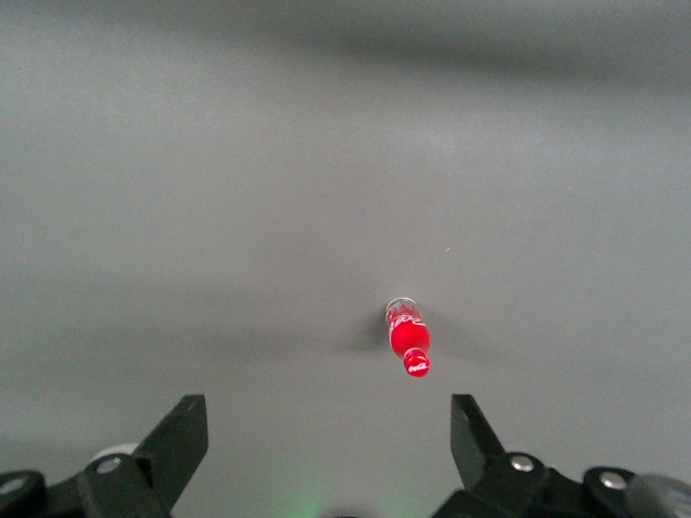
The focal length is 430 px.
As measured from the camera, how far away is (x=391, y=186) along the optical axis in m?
0.605

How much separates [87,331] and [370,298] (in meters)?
0.429

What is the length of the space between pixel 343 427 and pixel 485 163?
1.512ft

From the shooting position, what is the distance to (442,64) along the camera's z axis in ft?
1.876

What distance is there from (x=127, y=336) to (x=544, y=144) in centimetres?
66.7

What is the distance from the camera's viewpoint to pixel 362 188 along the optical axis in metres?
0.604

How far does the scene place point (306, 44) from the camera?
561mm

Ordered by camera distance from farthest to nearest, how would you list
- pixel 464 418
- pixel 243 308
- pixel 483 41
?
pixel 243 308
pixel 483 41
pixel 464 418

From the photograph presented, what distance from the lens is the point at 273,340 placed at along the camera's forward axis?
649 mm

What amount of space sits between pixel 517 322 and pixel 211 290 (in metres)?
0.461

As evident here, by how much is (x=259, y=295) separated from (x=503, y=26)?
0.495 metres

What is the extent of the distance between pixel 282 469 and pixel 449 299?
0.396 meters

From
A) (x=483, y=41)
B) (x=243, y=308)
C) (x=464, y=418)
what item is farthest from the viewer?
(x=243, y=308)

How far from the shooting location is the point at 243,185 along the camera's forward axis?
60.1 cm

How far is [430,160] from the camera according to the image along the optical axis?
0.597 metres

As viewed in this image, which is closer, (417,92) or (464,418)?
(464,418)

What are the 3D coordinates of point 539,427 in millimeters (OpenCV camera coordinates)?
(303, 279, 698)

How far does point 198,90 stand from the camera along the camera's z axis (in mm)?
574

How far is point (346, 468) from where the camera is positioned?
0.713 m

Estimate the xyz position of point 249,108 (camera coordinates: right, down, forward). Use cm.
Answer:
(-13.8, -19.9, 58.0)

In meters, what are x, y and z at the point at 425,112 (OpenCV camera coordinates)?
(0.101, -0.196, 0.585)

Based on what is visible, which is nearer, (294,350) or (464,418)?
(464,418)
